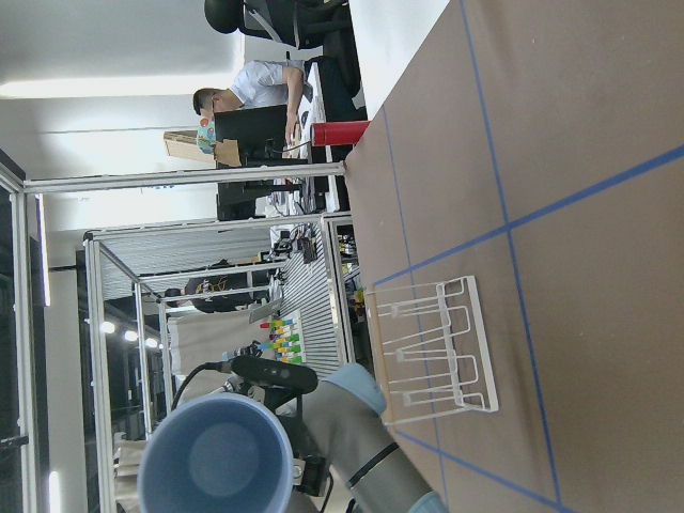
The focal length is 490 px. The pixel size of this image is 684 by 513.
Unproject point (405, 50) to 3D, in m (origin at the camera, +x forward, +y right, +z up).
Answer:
(1.110, 0.142, 0.460)

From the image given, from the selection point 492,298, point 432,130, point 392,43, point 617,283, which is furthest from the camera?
point 392,43

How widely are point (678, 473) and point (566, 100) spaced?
42.5 cm

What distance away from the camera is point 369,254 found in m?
1.408

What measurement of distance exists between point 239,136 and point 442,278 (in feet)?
5.152

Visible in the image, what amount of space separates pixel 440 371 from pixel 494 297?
0.283 m

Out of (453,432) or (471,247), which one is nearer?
(471,247)

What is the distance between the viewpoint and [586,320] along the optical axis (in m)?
0.602

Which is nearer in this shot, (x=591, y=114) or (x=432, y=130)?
(x=591, y=114)

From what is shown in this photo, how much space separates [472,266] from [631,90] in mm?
404

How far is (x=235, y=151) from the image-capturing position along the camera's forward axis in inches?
90.46

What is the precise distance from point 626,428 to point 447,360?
44.4cm

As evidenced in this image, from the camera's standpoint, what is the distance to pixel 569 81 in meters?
0.586

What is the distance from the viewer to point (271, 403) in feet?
1.579

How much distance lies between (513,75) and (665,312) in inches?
14.75

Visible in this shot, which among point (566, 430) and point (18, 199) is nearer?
point (566, 430)

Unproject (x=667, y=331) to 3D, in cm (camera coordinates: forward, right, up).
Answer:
(49.2, 32.6, -7.7)

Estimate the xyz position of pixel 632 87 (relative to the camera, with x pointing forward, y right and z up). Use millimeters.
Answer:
(502, 296, 171)

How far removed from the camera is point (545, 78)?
0.624 meters

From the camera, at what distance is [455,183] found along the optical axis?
88.0 centimetres

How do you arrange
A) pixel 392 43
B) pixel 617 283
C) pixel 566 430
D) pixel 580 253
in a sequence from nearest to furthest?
pixel 617 283
pixel 580 253
pixel 566 430
pixel 392 43

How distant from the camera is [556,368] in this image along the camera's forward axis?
0.667m

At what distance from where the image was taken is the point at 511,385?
775 millimetres
